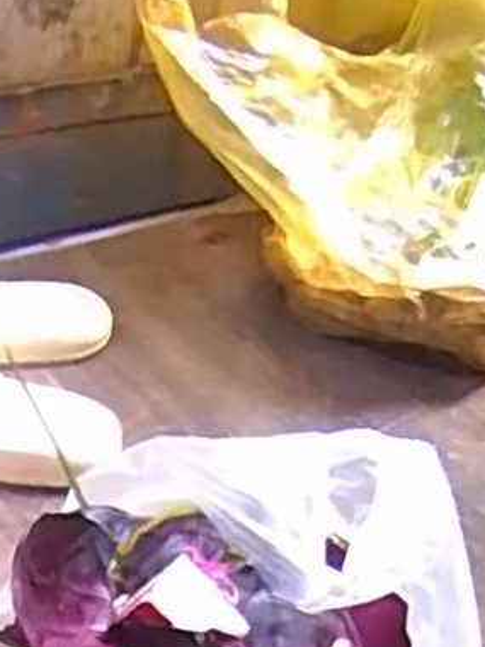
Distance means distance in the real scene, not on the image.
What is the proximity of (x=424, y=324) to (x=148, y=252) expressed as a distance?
30.1 cm

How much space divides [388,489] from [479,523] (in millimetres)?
173

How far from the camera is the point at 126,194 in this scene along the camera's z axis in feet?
3.42

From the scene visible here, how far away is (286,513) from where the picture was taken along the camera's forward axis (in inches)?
22.58

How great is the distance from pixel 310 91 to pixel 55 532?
552 mm

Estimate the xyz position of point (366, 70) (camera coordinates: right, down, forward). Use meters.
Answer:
(0.114, -0.231, 1.045)

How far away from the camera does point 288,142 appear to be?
0.94m

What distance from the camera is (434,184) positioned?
1.00 m

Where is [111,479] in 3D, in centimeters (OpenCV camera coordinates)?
(-7.1, 8.4, 59.0)

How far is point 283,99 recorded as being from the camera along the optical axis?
0.92 m

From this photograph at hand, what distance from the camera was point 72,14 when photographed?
92.4cm

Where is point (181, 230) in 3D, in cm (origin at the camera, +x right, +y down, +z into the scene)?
(-5.9, -8.7, 106.6)

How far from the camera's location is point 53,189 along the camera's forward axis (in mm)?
990

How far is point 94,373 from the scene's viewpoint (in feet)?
2.88

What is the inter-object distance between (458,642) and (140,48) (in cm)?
60.4

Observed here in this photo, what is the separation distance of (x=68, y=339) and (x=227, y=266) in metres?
0.19

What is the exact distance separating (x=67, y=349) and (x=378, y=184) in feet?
1.00

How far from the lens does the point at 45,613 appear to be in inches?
20.08

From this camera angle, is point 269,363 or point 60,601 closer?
point 60,601
